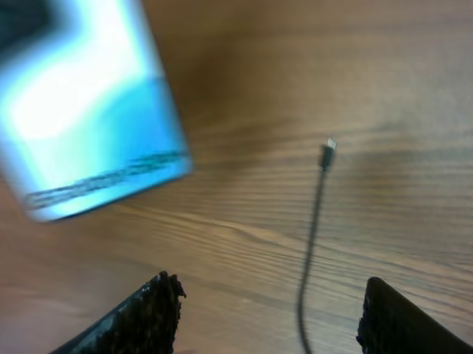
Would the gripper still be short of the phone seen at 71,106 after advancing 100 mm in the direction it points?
No.
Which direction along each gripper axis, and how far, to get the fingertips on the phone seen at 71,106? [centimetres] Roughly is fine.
Left 9 cm, up 4 cm, forward 7 cm.
